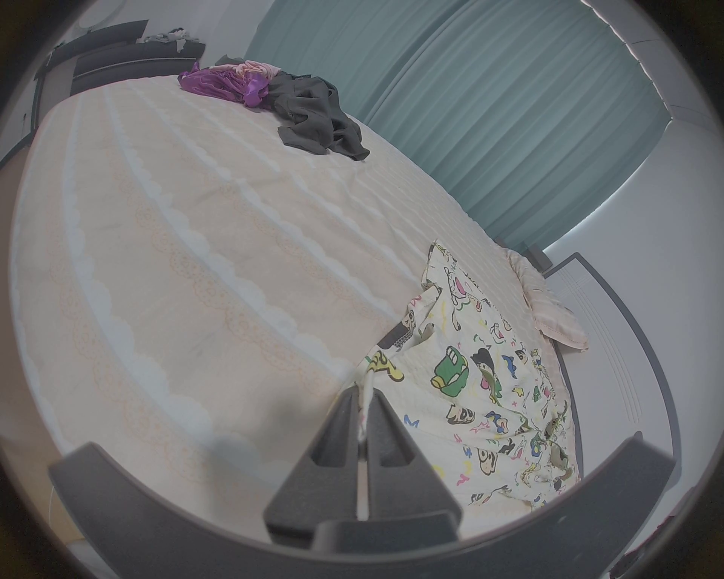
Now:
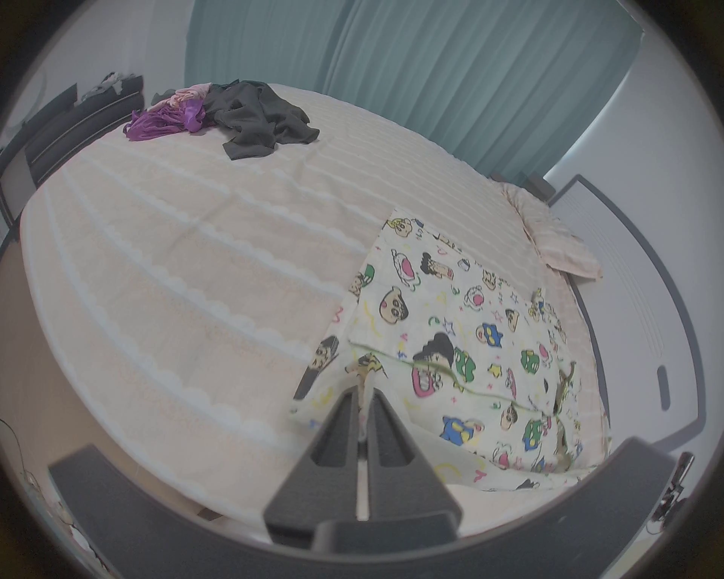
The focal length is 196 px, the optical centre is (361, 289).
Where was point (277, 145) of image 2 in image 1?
[329, 150]
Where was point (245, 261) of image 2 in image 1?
[292, 246]
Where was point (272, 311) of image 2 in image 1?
[319, 315]
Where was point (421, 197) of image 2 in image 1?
[449, 242]
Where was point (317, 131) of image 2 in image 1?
[367, 152]
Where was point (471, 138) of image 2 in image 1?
[486, 201]
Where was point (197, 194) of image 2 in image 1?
[246, 159]
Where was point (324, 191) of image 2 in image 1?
[373, 208]
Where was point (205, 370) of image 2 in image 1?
[212, 375]
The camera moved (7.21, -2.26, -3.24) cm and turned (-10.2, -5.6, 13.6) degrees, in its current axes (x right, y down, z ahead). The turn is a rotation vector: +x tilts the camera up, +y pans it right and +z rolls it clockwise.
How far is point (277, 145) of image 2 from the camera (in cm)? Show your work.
Match in image 1: (329, 150)
Lens distortion: too large to triangulate
Estimated depth: about 34.8 cm
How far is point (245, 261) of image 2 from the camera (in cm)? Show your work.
Match in image 1: (292, 246)
Lens distortion: too large to triangulate
Estimated depth: about 19.5 cm
